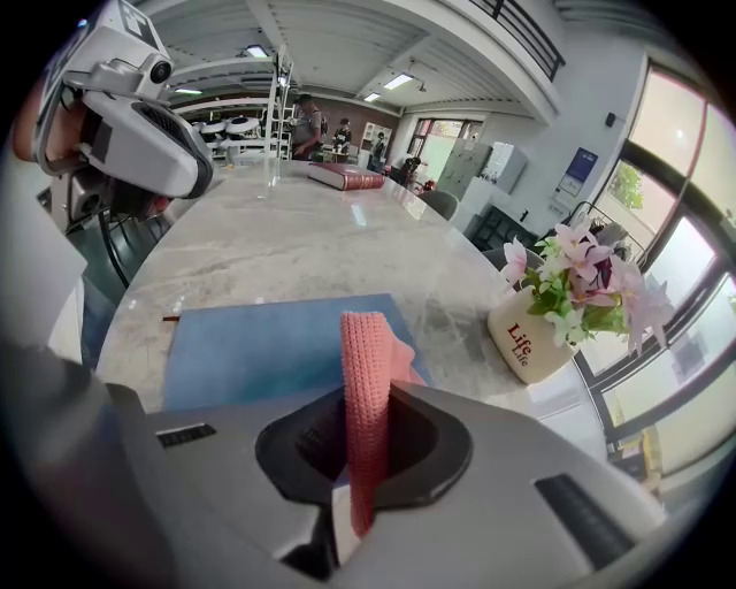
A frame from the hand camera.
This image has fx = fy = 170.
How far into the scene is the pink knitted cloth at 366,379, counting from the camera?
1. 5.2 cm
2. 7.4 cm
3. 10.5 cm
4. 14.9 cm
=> 2. 7.4 cm
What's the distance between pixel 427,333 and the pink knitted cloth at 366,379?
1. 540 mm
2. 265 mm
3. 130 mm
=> 3. 130 mm
